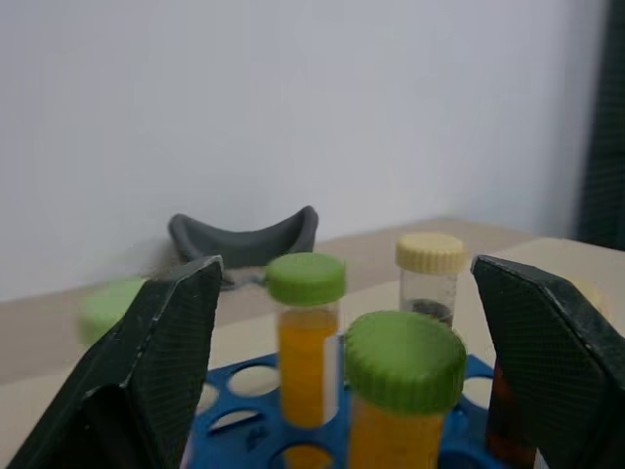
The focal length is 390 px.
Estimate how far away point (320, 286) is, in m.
0.157
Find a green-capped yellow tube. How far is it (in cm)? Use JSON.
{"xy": [406, 400], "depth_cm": 9.6}
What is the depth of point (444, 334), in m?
0.112
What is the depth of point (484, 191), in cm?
82.0
